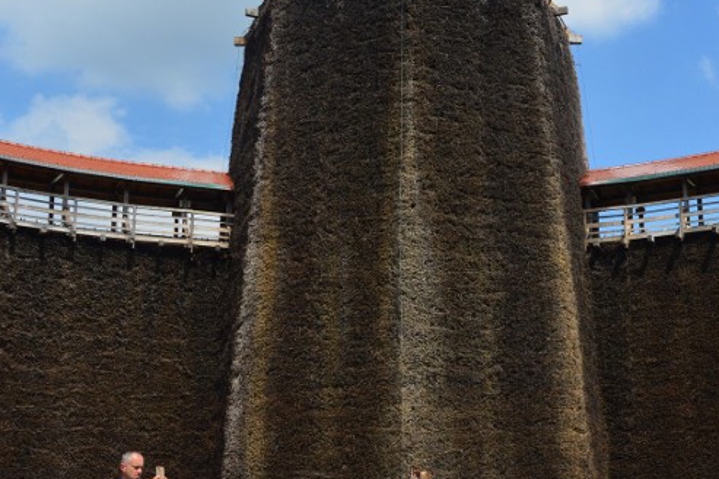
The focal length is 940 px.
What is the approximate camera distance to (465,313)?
25106 mm

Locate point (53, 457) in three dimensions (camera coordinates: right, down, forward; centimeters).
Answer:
(-809, 581, 2579)

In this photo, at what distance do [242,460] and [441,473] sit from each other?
5.36 meters

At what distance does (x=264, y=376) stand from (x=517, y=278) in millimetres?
7359

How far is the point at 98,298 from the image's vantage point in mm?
27444

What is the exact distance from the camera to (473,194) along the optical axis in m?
26.3

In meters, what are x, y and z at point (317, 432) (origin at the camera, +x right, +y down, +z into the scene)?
(-1.09, 5.03, 24.57)

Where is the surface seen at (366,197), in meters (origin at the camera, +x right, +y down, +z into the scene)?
(0.22, -1.14, 26.21)

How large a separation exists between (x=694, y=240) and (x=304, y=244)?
37.3 ft

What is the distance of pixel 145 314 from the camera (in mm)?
27849

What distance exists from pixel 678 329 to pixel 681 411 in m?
2.36

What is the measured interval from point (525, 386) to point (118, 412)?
11.3m

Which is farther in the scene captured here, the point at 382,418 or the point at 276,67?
the point at 276,67

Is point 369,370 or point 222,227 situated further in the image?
point 222,227

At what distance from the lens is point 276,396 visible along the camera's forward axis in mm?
25385

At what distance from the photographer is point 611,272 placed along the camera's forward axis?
2815 centimetres

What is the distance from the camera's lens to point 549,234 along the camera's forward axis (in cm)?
2633

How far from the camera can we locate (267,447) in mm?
25069

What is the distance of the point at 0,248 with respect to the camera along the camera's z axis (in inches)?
1040

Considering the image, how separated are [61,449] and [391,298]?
31.9ft
